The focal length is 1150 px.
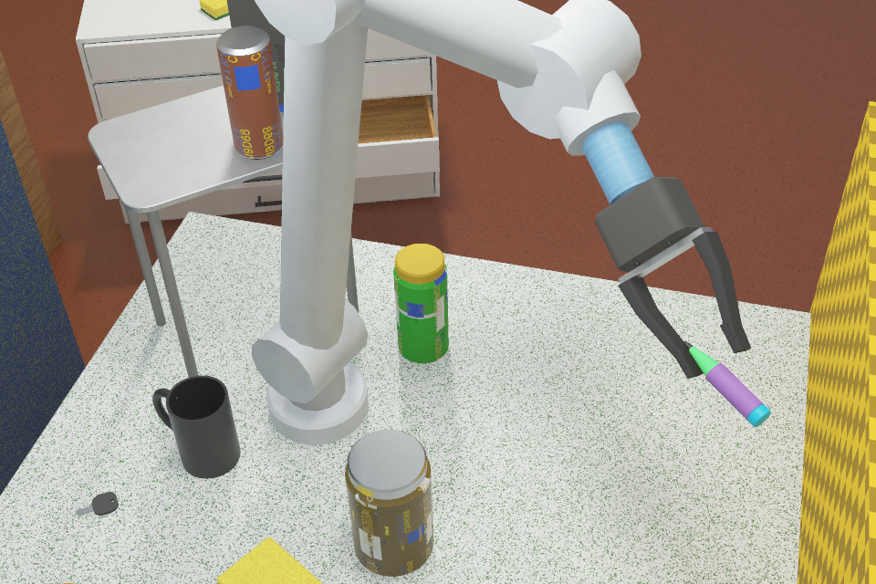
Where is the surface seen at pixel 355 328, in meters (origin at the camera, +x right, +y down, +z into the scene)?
(-0.092, 0.041, 1.279)

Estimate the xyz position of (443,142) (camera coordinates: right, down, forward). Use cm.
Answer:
(1.6, -40.9, 315.4)

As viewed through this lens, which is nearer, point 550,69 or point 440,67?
point 550,69

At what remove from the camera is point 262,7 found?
924mm

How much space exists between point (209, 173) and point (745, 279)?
1.813m

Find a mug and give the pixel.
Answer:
[203, 437]

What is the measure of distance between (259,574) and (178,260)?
541 mm

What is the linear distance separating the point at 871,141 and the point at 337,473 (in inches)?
26.73

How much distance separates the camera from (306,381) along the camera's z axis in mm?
1244

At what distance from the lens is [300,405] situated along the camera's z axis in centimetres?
131.5

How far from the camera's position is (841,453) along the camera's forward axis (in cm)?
103.8

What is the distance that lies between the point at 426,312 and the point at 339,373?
0.127 meters

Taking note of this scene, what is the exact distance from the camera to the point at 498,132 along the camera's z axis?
318.2cm

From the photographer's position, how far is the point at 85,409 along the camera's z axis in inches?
54.01

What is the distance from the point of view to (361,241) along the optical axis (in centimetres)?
158.3

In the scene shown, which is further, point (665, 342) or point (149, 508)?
point (149, 508)

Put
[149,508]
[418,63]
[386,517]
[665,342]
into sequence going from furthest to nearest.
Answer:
1. [418,63]
2. [149,508]
3. [386,517]
4. [665,342]

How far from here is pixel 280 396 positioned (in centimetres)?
133.3
